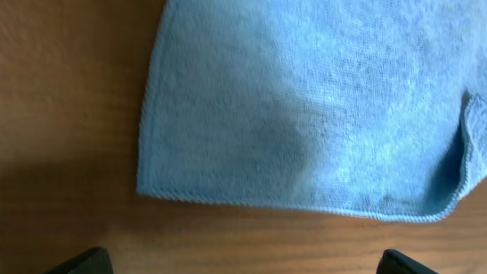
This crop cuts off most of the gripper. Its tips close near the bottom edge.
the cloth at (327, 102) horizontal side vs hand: Right.
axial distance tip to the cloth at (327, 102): 8.9 cm.
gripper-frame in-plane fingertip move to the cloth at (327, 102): Right 4.8 cm and up 3.1 cm.
